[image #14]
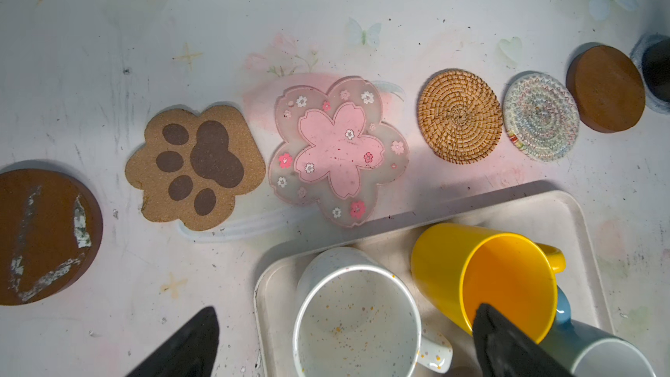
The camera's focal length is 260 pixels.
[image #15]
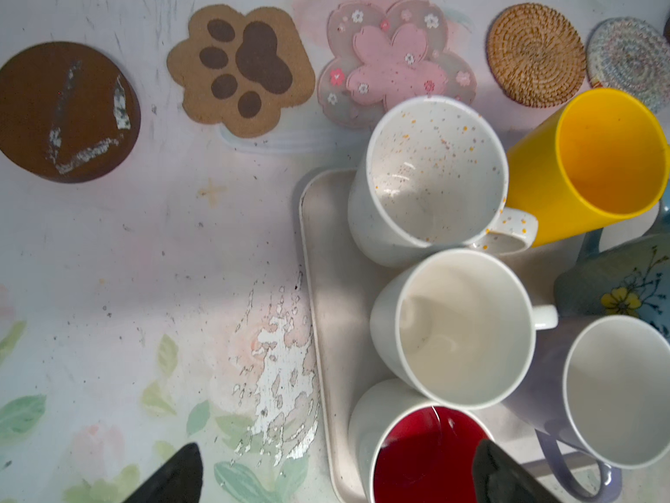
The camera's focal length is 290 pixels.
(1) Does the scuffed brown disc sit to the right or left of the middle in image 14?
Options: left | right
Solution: left
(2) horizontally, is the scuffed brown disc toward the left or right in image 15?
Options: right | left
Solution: left
